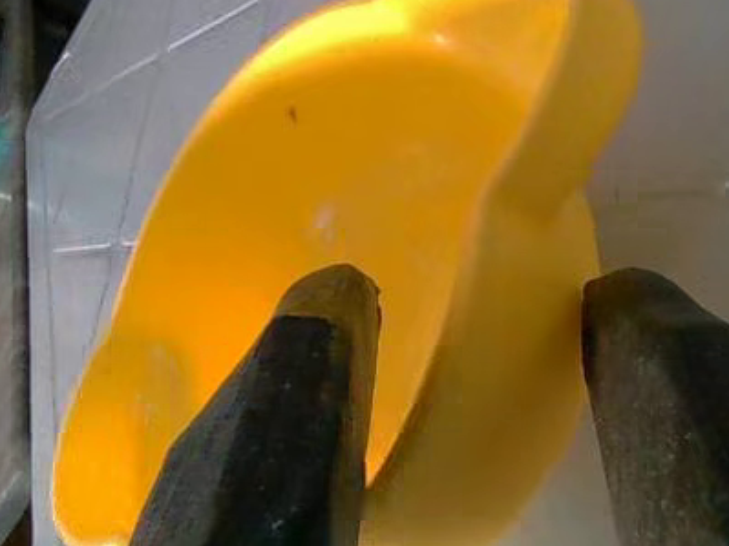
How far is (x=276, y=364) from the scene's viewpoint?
0.072 m

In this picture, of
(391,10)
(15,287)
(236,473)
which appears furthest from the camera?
(15,287)

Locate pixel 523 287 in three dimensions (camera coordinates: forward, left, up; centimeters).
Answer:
(8.9, -1.9, -0.2)

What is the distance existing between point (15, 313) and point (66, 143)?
10.9cm

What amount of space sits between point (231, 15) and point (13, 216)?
267 millimetres

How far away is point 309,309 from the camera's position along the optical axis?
0.083m

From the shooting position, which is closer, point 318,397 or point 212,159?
point 318,397

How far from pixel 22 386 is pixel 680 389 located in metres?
0.380

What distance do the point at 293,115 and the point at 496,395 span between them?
0.108 m

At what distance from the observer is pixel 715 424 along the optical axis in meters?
0.062

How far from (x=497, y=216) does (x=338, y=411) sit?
3.2 cm

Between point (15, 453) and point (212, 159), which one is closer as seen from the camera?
point (212, 159)

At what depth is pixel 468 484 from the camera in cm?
9.0

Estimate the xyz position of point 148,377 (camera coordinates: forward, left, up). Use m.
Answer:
(0.200, 0.057, -0.027)

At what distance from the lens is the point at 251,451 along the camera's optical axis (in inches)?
2.50

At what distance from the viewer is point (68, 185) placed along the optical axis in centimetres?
42.9

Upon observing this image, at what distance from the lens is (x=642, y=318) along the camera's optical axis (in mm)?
78

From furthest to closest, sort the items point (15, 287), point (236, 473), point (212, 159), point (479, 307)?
1. point (15, 287)
2. point (212, 159)
3. point (479, 307)
4. point (236, 473)

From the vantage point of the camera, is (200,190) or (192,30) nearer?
(200,190)

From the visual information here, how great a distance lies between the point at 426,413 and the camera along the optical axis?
0.085 metres

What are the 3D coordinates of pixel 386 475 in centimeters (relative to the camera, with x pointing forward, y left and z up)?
(8.7, -0.3, -2.4)

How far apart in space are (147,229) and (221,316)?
0.100 ft

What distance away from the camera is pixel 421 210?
172 mm
